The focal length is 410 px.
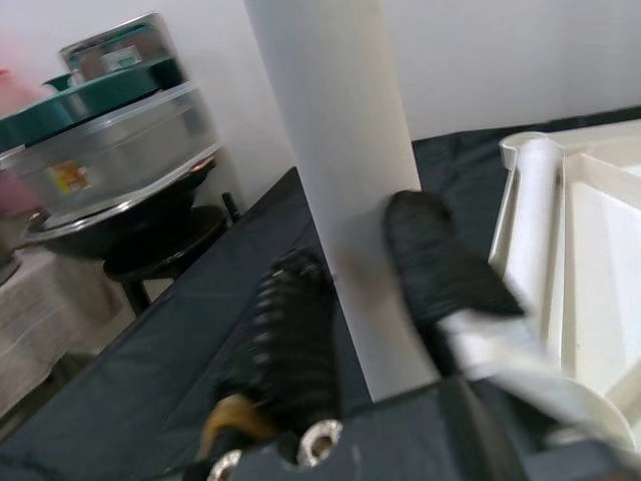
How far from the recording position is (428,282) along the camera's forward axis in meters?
0.075

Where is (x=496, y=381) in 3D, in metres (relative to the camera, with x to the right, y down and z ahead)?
(0.026, 0.021, 0.060)

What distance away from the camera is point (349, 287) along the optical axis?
0.118 m

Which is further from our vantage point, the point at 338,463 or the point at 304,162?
the point at 304,162

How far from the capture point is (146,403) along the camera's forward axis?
331mm

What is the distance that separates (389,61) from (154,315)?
1.327ft

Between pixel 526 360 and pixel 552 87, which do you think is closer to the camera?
pixel 526 360

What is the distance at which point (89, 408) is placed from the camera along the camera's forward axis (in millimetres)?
340

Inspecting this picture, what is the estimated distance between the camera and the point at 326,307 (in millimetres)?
102

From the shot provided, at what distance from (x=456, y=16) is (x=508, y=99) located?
138 mm

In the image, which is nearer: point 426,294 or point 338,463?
point 338,463

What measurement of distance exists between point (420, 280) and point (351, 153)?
0.038 metres

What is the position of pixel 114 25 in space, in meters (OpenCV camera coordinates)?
(-0.354, -0.363, 0.697)

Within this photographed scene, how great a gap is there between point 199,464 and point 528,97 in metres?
0.639

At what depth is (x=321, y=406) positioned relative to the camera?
7.8 cm

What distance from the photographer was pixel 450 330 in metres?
0.068

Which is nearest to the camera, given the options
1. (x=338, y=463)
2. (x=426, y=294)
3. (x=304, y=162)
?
(x=338, y=463)

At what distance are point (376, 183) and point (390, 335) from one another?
0.049 metres

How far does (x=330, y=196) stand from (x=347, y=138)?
1.6 centimetres

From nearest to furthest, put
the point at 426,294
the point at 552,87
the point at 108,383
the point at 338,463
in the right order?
the point at 338,463 → the point at 426,294 → the point at 108,383 → the point at 552,87

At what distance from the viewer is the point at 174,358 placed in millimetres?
368

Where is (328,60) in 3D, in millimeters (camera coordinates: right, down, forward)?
(2, -40, 92)

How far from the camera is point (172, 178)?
0.612 m
